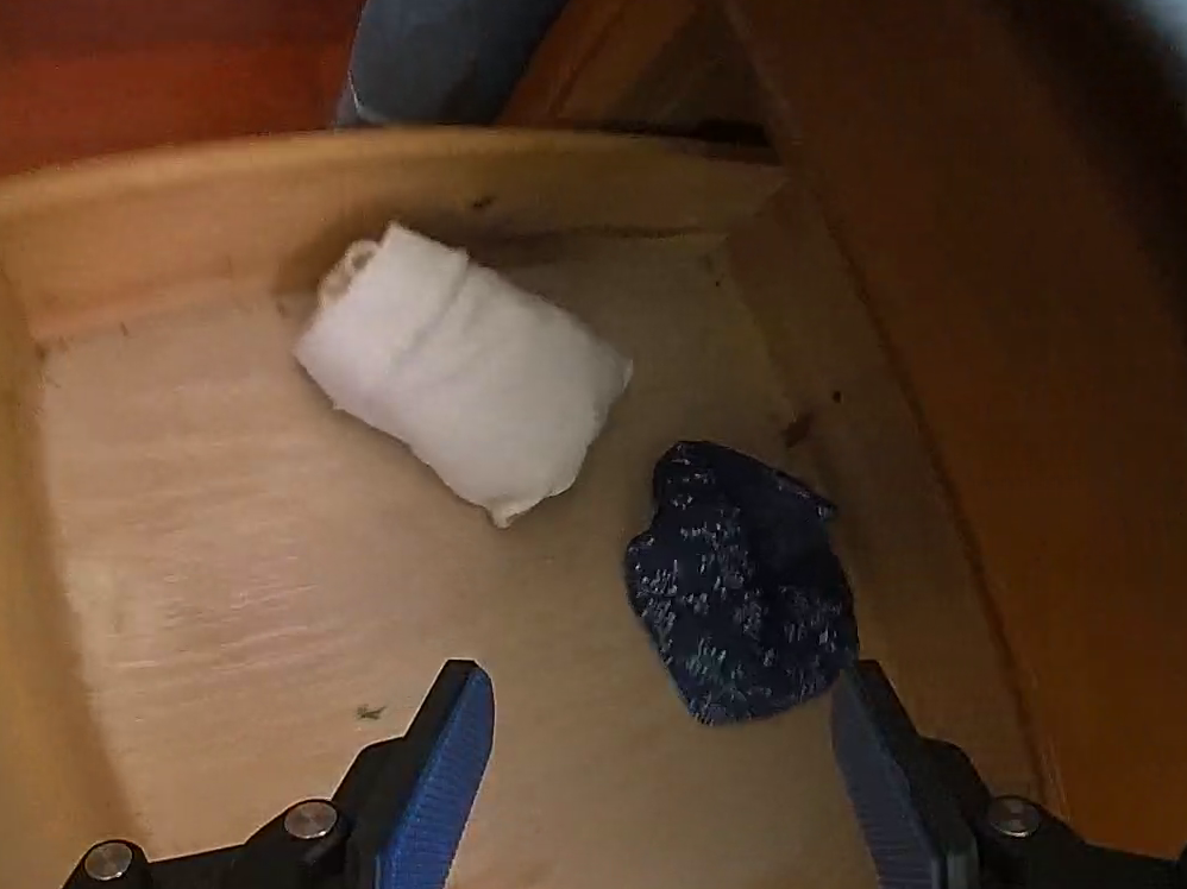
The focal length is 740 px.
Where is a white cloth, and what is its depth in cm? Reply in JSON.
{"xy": [420, 342], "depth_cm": 18.3}
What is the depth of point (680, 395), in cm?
28.3
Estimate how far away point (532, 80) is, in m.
0.216
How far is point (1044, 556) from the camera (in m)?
0.123
